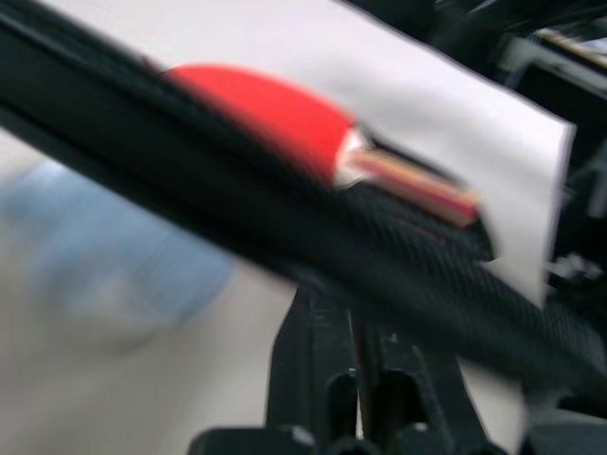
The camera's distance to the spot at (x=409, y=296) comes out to 6.6 cm.
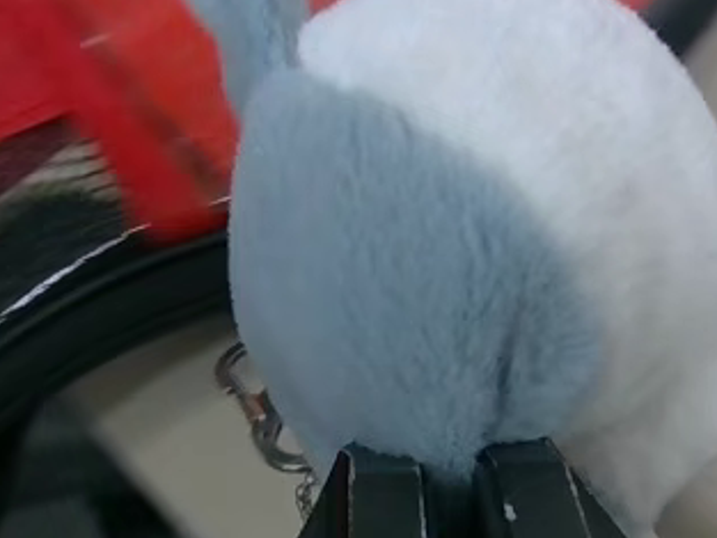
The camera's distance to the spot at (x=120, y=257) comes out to 18.3 cm.
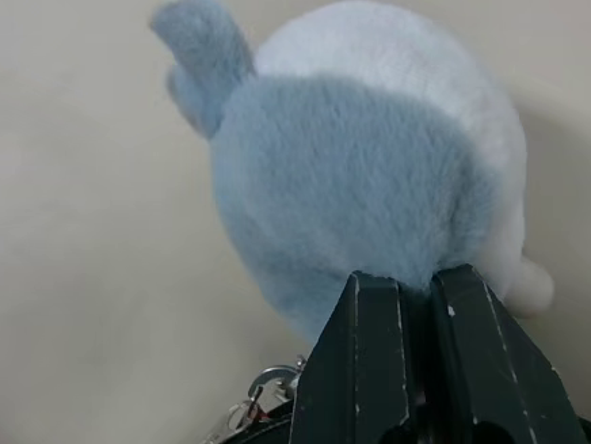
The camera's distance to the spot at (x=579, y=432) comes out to 5.9 cm.
